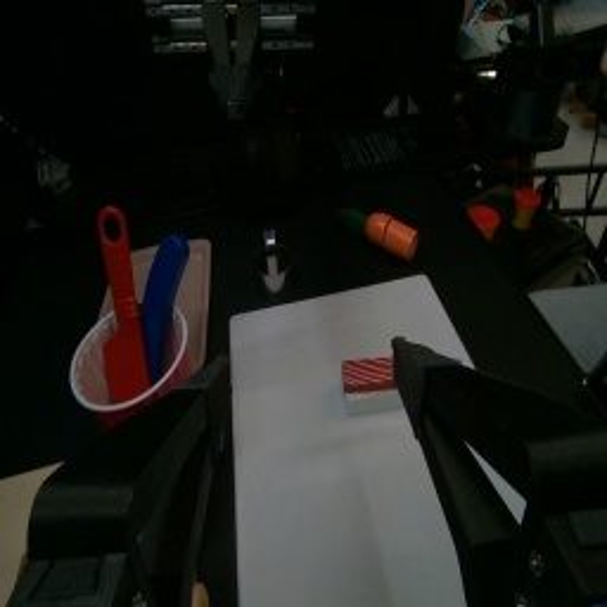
**Question:** Going by depth from the camera, is the surface at (406, 238) the nearer one relative to the surface at (245, 541)?
**Answer:** No

**Question:** Going by depth from the camera, is the surface at (88, 382) the nearer one relative to the surface at (247, 413)?
**Answer:** Yes

**Question:** Going by depth from the camera, is the surface at (69, 283) the nearer one relative to the surface at (499, 302)?
**Answer:** No

**Question:** How far from the camera would you say the surface at (41, 392) is (centimeters)?
**Answer:** 45.4 cm

